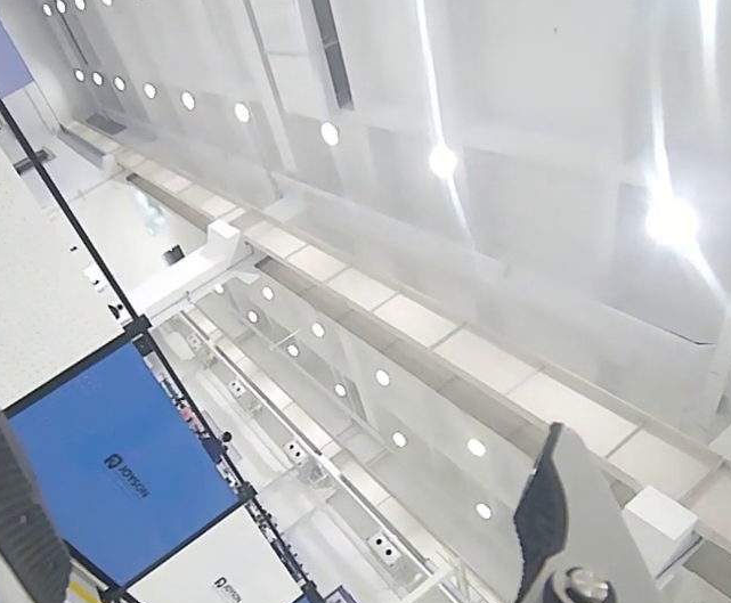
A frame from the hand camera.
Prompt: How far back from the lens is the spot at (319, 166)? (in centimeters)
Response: 1310.4cm

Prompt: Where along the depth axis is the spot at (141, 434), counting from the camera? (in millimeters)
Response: 2724mm

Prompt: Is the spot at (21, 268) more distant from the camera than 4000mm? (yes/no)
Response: No

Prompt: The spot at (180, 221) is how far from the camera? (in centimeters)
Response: 1559.9cm

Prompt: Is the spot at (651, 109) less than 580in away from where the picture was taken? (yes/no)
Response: Yes

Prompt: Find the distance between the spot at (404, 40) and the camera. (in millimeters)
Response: 10226mm

